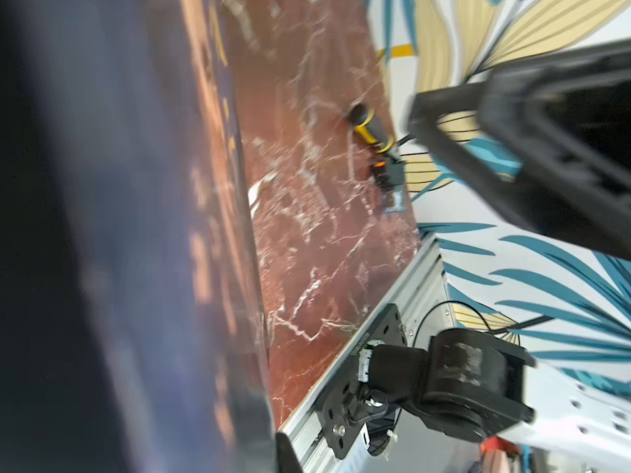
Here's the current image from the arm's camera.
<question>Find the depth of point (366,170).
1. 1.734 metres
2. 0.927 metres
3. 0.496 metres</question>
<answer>3.</answer>
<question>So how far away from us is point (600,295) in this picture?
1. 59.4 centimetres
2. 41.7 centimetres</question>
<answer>1.</answer>
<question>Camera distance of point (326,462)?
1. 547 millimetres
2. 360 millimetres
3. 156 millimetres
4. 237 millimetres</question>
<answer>2.</answer>
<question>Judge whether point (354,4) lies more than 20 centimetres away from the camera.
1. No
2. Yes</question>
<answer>2.</answer>
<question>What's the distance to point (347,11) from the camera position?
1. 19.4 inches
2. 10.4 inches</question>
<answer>1.</answer>
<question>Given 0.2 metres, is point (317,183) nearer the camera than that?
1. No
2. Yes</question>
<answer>1.</answer>
